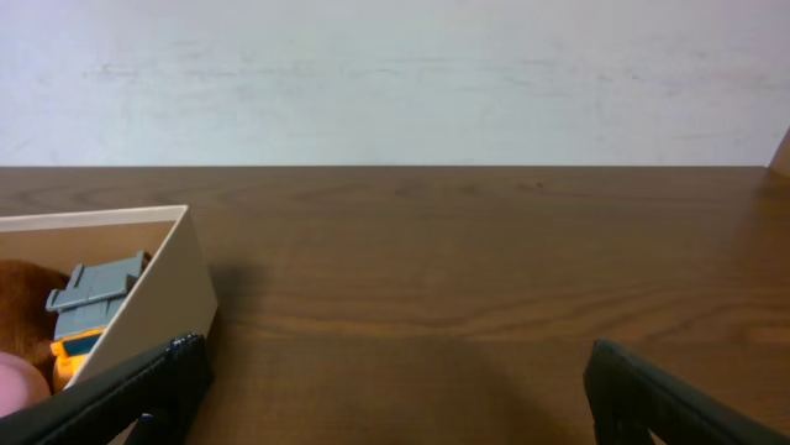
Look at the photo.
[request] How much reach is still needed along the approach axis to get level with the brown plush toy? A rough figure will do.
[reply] About 16 centimeters, forward only.
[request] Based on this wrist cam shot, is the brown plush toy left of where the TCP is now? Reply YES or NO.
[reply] YES
